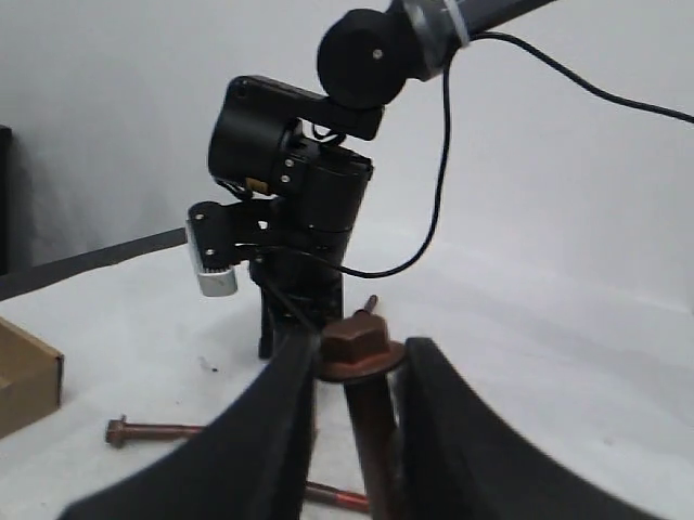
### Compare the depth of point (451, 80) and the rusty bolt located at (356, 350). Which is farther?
point (451, 80)

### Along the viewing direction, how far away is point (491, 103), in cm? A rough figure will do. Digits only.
69

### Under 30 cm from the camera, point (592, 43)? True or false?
false

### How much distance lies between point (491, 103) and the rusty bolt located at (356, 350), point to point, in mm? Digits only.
642

